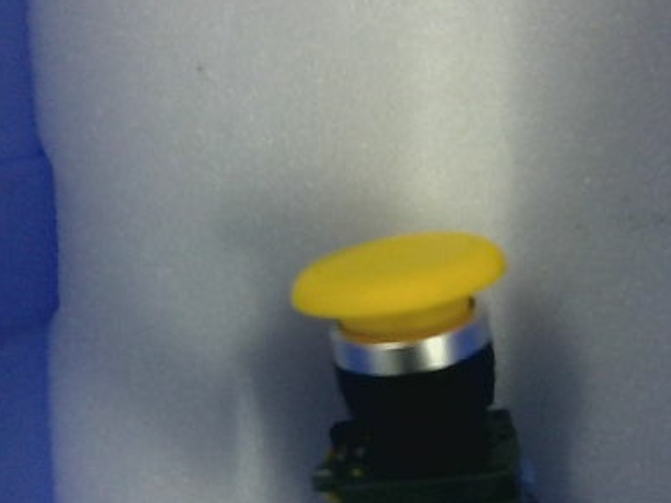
distance camera the yellow button at [401, 368]
Report lengths in inches. Round it.
5 in.

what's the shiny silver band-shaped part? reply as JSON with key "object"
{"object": "metal collar"}

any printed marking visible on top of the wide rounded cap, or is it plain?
It looks plain, with no visible marking.

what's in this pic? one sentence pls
A yellow mushroom-head push button with a silver collar and black body sits against a pale grey surface, with something blue along the left edge.

